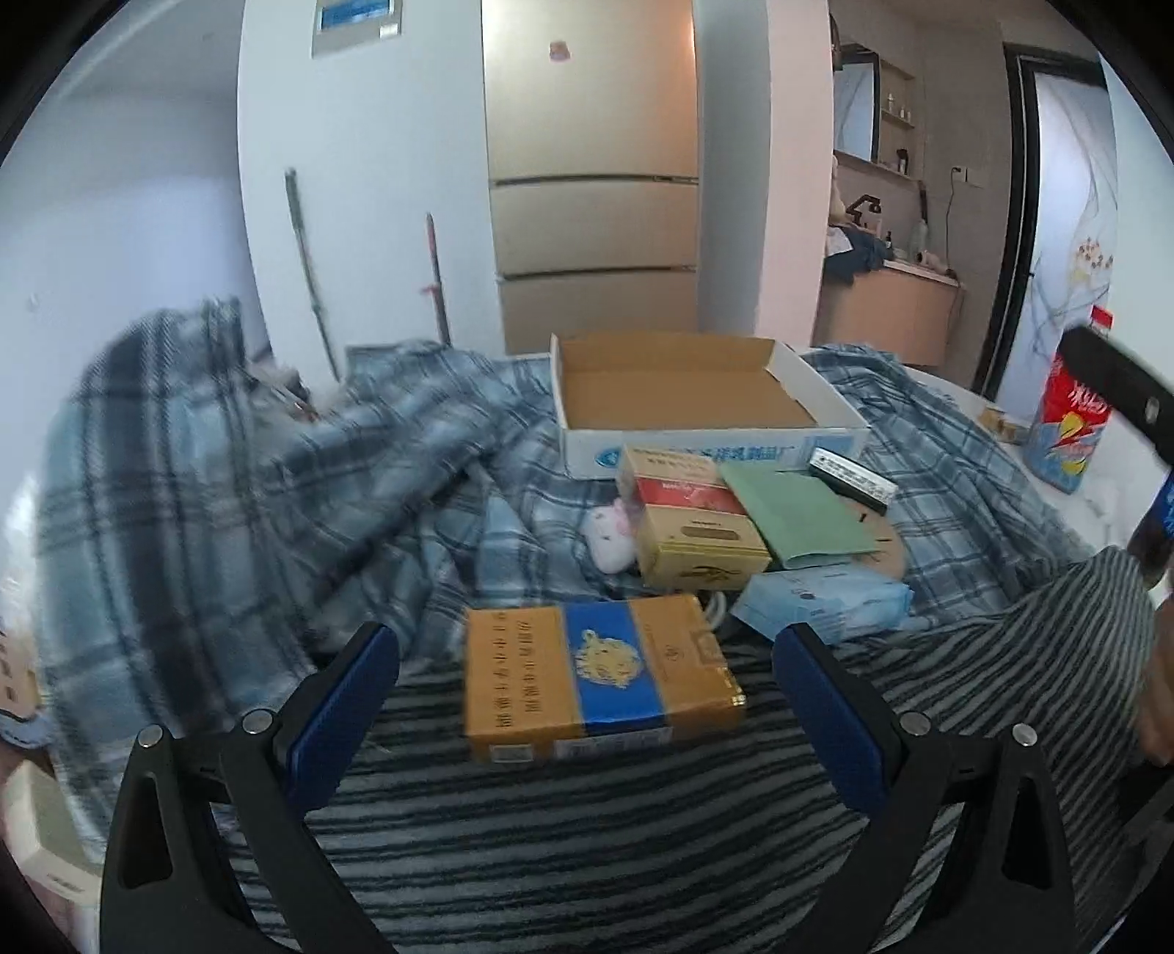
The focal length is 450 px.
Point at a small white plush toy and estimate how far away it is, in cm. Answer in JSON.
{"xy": [609, 533], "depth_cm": 24.0}
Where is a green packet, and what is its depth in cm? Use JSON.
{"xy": [801, 518], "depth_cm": 22.4}
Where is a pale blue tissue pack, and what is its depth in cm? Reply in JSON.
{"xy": [822, 599], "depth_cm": 16.1}
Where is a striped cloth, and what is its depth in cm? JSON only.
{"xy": [588, 843], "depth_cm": 10.3}
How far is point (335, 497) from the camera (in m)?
0.265
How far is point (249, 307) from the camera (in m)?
2.298
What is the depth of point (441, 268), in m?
1.395
